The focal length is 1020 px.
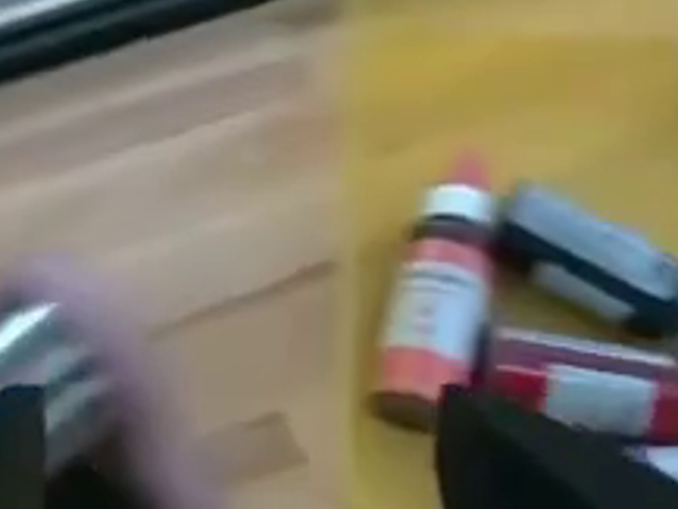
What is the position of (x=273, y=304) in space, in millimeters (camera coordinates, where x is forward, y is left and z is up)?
(421, 29, -21)

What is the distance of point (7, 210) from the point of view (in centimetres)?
41.9

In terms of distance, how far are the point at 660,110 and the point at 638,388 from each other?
0.157 m

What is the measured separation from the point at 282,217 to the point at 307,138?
4.1 centimetres

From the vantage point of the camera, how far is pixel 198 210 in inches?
17.09

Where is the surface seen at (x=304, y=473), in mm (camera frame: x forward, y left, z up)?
(393, 15, -84)

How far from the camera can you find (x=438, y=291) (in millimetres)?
395

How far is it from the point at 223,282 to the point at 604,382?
0.493 ft

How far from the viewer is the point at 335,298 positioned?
0.427 metres

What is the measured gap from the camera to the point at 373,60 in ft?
1.573

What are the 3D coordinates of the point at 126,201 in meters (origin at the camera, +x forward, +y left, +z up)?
(0.430, 0.093, 0.023)

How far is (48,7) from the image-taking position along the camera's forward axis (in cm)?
45.4

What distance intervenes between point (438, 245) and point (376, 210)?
0.050m

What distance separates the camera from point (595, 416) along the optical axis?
38.8cm

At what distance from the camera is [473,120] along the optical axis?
0.474m

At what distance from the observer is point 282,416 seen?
401mm

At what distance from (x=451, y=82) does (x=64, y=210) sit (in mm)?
187

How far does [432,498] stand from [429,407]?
0.124 feet
